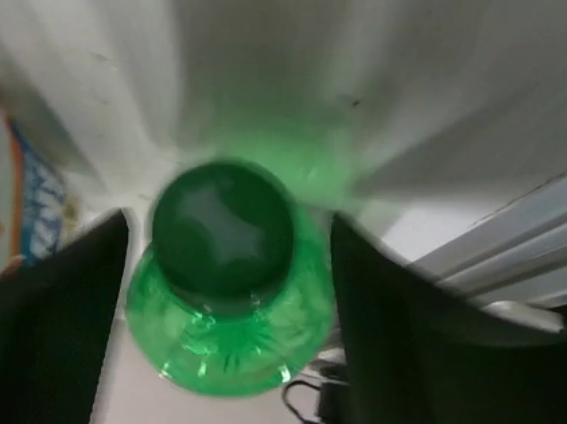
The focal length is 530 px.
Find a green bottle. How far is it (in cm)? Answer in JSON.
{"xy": [230, 298], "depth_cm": 12.0}
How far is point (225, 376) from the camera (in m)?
0.13
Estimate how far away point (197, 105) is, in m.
0.12
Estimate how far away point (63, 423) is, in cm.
8.2
